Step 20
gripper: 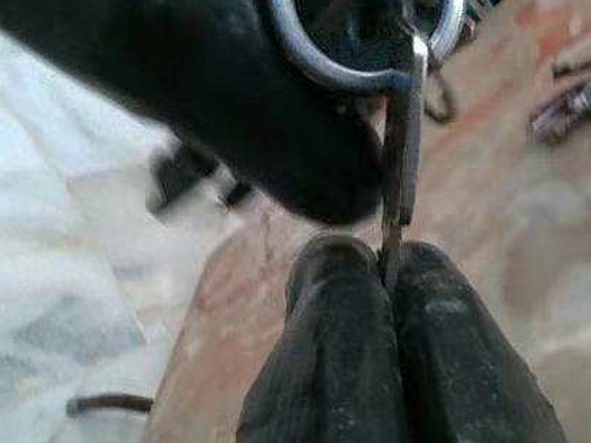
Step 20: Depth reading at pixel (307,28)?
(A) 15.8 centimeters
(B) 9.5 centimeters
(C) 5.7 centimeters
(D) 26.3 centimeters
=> B
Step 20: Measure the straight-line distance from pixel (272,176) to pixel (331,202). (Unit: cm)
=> 1.0 centimeters
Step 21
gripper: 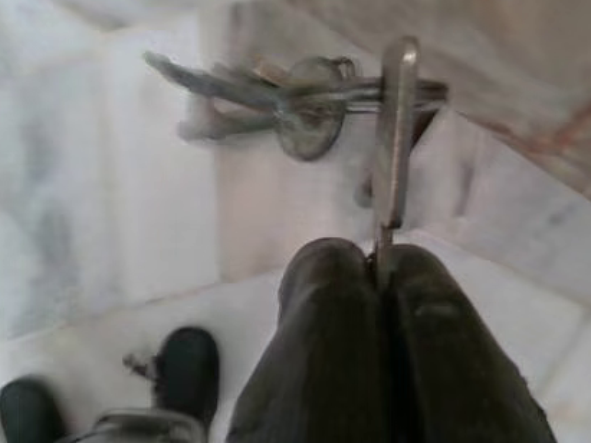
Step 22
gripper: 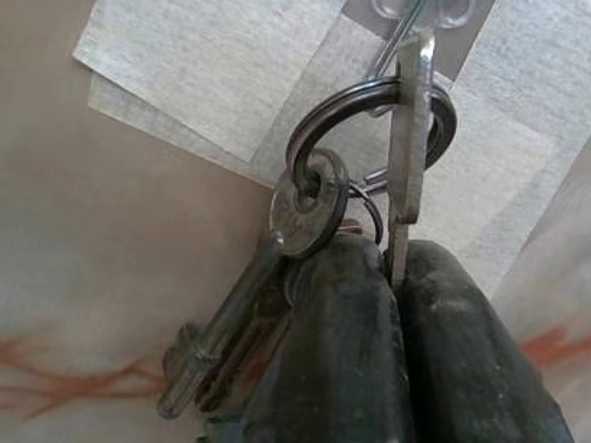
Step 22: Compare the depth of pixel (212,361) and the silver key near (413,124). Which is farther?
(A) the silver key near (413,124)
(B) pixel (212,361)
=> B
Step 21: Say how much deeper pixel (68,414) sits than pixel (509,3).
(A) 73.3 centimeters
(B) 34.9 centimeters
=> B
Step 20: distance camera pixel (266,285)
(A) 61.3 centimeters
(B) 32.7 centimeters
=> A
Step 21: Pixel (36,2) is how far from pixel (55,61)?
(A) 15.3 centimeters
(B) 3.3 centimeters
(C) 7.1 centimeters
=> C
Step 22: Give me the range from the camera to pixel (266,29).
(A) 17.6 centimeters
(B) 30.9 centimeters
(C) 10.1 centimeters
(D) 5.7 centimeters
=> C
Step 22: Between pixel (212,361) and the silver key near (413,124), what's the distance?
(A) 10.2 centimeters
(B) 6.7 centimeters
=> B
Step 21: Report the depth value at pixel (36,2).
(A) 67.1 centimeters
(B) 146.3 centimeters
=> A
